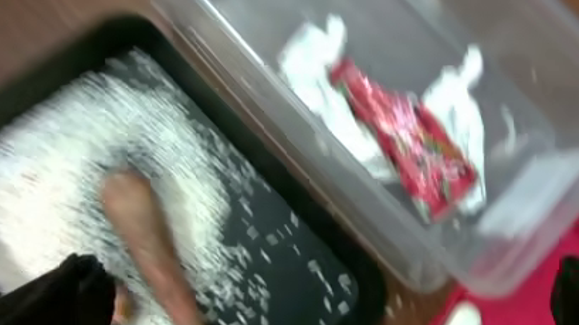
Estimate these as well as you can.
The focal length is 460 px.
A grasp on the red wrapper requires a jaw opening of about 5 cm.
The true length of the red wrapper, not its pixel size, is 12 cm.
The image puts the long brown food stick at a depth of 28 cm.
